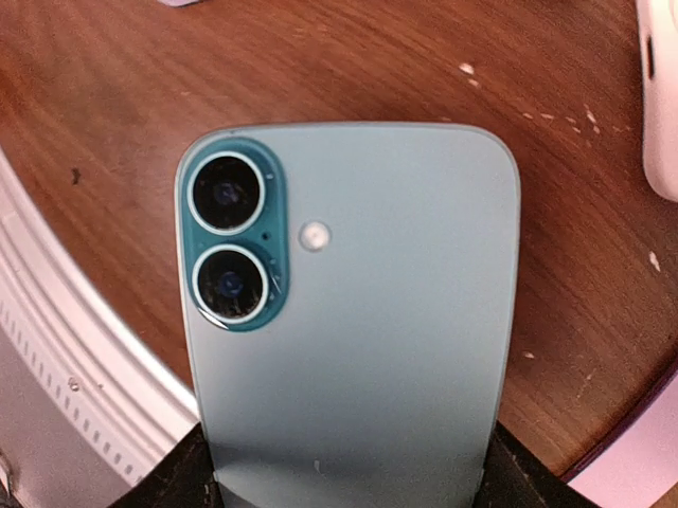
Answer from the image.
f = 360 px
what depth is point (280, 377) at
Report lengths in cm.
Maybe 7.2 cm.
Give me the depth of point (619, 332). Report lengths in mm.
Somewhere near 112 mm.
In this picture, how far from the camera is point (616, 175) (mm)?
Close to 104 mm.
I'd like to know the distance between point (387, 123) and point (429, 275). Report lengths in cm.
approx 3.0 cm
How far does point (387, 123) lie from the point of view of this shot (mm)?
Around 65 mm.
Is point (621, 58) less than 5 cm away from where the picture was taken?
No.
